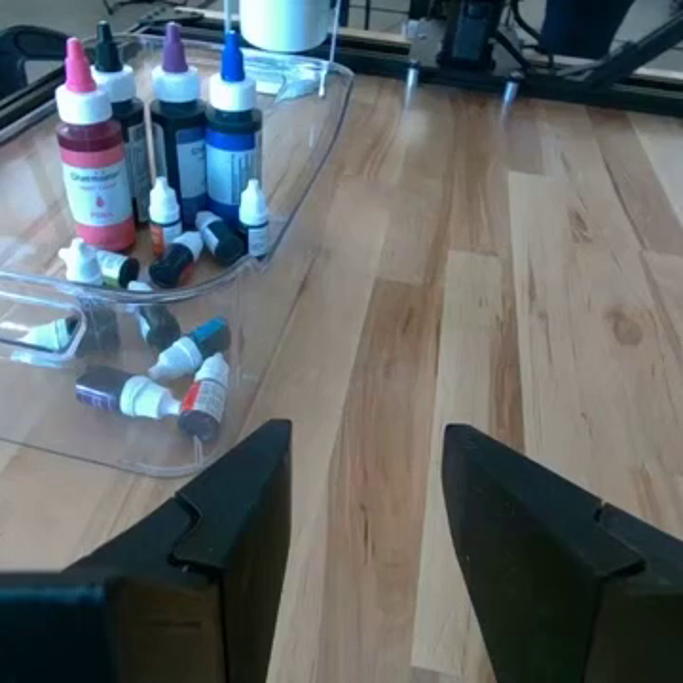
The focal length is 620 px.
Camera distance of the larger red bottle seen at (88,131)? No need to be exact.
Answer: about 33 centimetres
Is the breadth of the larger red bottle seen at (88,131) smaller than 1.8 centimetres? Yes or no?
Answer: no
